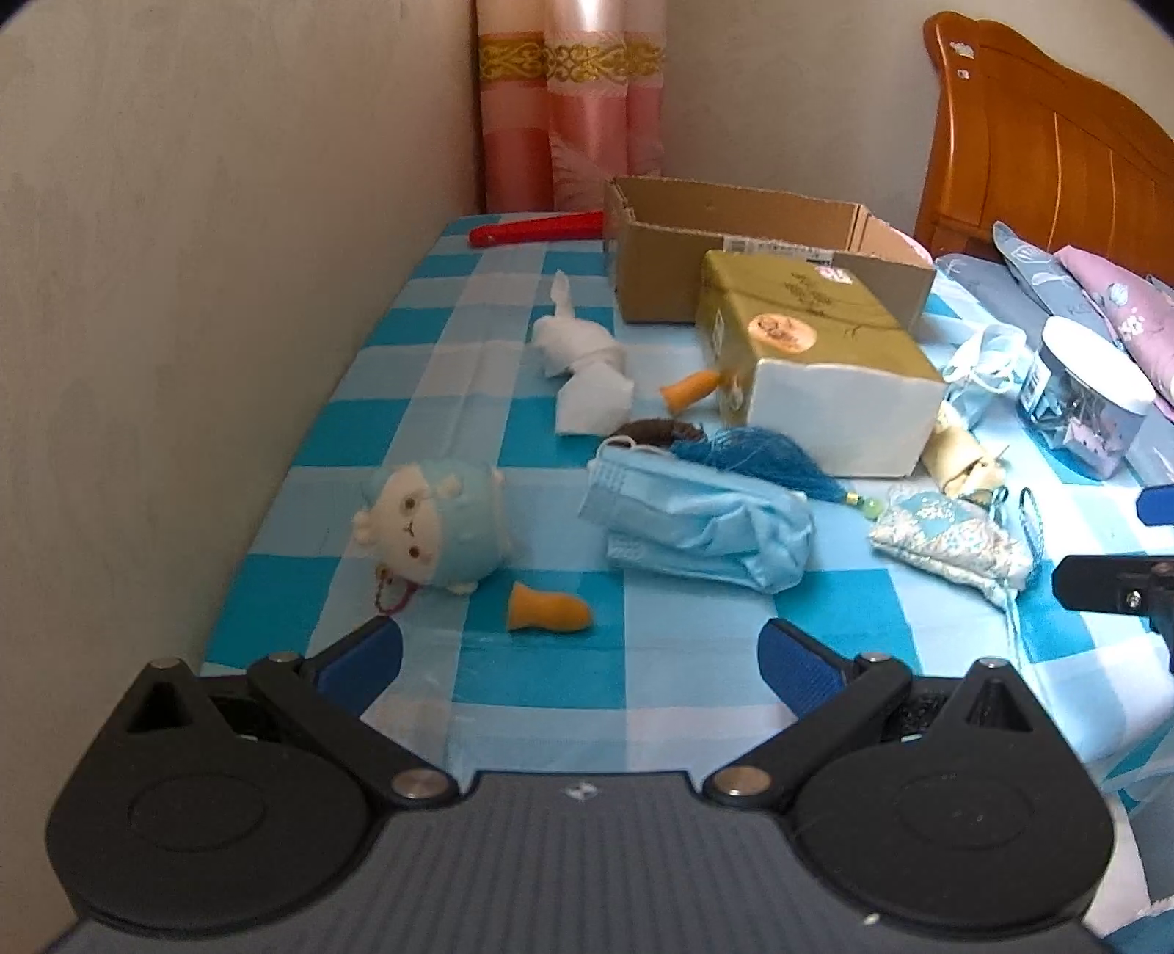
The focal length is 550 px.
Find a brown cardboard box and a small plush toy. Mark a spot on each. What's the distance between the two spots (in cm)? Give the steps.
Brown cardboard box: at (658, 266), depth ≈ 30.9 cm
Small plush toy: at (434, 518), depth ≈ 16.8 cm
Difference in the image plane ≈ 17.3 cm
Depth difference = 30.9 - 16.8 = 14.1 cm
Total distance = √(difference in the image plane² + depth difference²) = √(17.3² + 14.1²) = 22.3 cm
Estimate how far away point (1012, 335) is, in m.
0.27
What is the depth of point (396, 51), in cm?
30.0
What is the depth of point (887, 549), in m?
0.20
